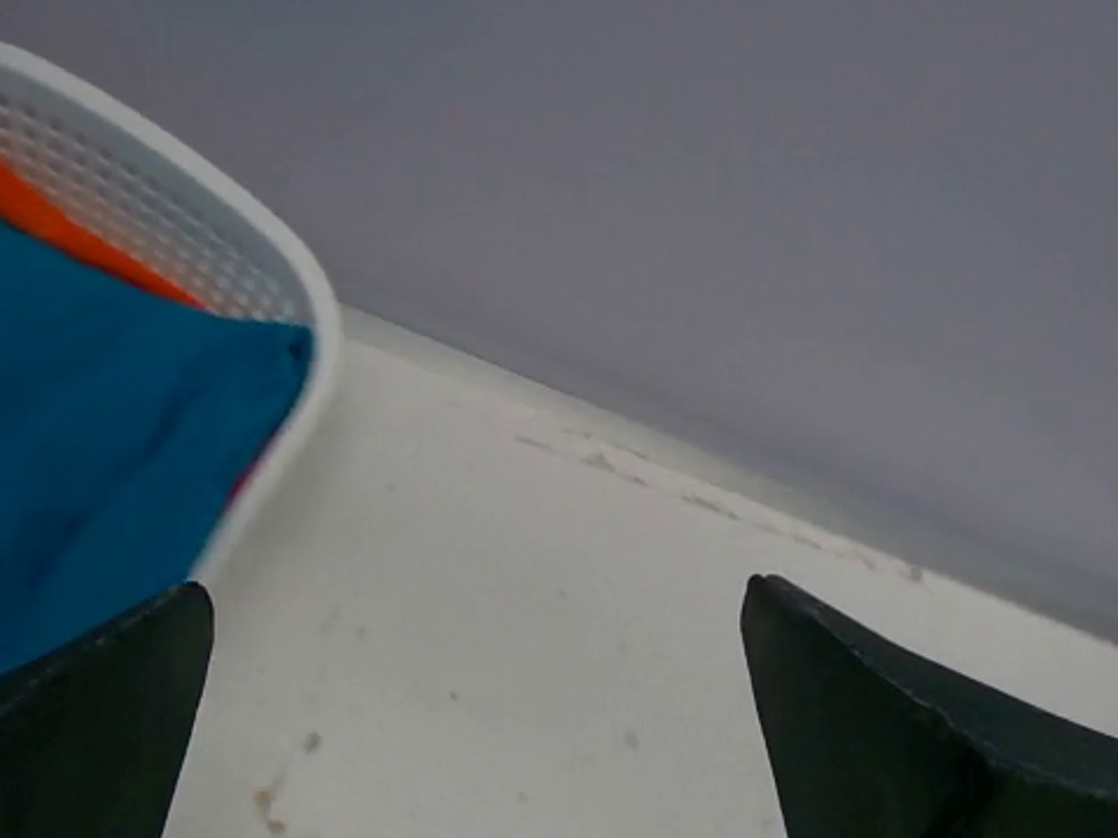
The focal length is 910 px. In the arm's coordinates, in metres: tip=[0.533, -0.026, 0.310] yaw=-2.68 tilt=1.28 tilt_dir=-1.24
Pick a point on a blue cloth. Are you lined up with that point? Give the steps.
Blue cloth: pixel (12, 437)
Spot straight below the gripper: (247, 749)
Error right in the picture ≈ -0.112 m
Error up in the picture ≈ 0.117 m
Picture right, in the arm's axes = (cos(yaw), sin(yaw)) = (cos(-2.68), sin(-2.68)) = (-0.895, -0.445)
Picture up, in the arm's axes = (-sin(yaw), cos(yaw)) = (0.445, -0.895)
Move = error right * picture right + error up * picture up = -0.112 * (-0.895, -0.445) + 0.117 * (0.445, -0.895) = (0.152, -0.055) m
Goal = tip + move = (0.533, -0.026) + (0.152, -0.055) = (0.685, -0.081) m
Length of the move = sqrt(0.152^2 + (-0.055)^2) = 0.162 m
Lined up (within 0.02 m)? 0.162 >= 0.02, so no
